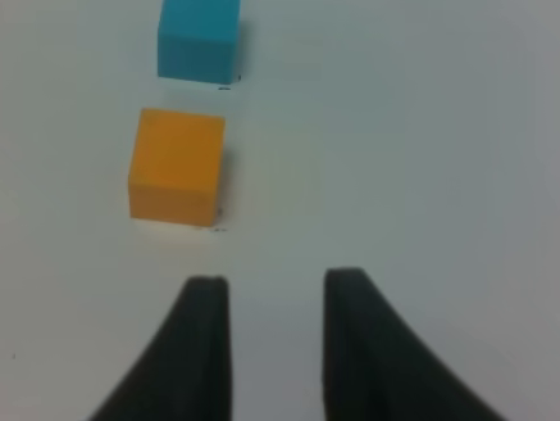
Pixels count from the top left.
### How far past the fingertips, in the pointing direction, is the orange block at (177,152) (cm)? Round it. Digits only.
22

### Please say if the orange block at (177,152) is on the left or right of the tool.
left

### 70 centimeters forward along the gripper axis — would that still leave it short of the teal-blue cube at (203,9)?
No.

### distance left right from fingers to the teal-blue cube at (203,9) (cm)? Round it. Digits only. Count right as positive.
-2

